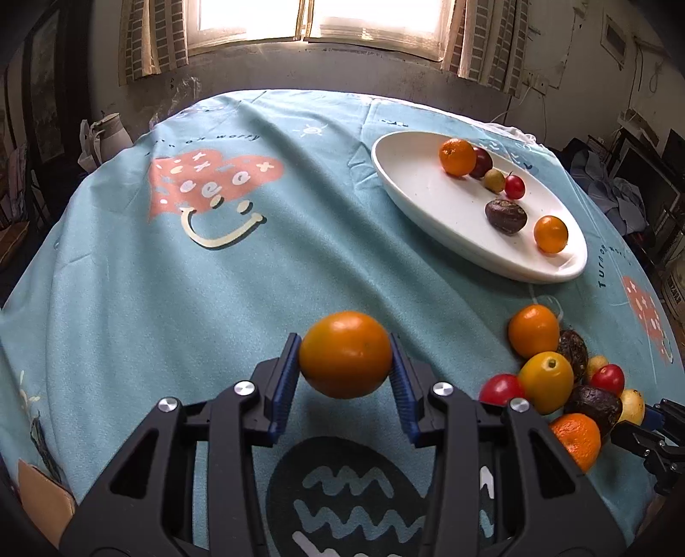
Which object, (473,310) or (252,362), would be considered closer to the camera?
(252,362)

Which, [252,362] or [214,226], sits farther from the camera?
[214,226]

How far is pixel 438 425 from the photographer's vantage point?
0.064m

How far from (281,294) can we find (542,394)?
0.543 feet

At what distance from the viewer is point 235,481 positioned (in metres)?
0.041

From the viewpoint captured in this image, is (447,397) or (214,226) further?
(214,226)

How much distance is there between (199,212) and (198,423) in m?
0.183

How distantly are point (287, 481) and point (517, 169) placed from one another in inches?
16.35

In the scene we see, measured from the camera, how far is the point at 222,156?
252mm

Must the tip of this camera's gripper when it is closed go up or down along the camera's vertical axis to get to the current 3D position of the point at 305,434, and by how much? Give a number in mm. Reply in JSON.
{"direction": "down", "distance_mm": 42}

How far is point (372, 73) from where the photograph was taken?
813mm

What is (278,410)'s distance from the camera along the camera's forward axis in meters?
0.073

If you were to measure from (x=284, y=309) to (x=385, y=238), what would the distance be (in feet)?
0.278

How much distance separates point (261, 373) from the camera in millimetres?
87

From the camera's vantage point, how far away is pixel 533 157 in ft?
1.256

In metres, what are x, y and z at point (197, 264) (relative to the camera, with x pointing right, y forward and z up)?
(-0.099, 0.160, 0.005)

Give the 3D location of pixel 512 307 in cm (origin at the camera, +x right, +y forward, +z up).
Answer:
(12.7, 16.6, -2.7)

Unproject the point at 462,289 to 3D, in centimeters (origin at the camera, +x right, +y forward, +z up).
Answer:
(8.4, 17.2, -1.2)

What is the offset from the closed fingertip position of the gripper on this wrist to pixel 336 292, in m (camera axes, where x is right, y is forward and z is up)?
(-0.004, 0.030, 0.022)

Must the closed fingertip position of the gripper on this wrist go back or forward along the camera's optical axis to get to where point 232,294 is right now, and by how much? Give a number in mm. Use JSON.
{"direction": "forward", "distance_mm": 21}

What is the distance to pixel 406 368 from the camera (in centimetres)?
9.0

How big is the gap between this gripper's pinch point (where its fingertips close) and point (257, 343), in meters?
0.046

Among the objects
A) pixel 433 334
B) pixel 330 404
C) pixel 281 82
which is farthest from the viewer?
pixel 281 82

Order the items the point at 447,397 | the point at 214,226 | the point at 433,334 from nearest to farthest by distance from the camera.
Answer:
the point at 447,397
the point at 433,334
the point at 214,226

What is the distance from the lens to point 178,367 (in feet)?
0.382

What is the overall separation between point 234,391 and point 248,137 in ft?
1.038

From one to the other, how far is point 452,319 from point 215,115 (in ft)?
1.585
